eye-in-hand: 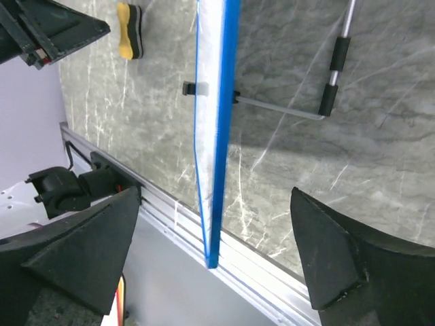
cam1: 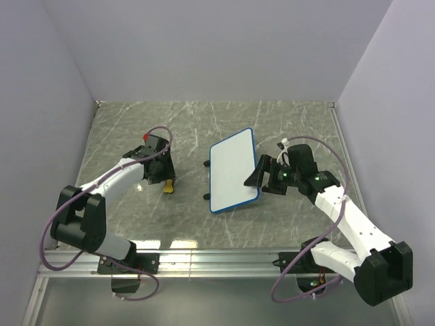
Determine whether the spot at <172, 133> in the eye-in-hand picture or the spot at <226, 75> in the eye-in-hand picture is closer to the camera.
spot at <226, 75> in the eye-in-hand picture
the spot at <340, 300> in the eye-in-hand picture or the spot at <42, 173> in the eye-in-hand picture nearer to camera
spot at <340, 300> in the eye-in-hand picture
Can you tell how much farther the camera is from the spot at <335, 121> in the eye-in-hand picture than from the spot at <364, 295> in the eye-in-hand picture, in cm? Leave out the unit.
16.3
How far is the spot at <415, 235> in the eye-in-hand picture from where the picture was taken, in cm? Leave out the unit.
21.3
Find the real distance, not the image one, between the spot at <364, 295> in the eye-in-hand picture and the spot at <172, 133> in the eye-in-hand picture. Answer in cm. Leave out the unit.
35.5
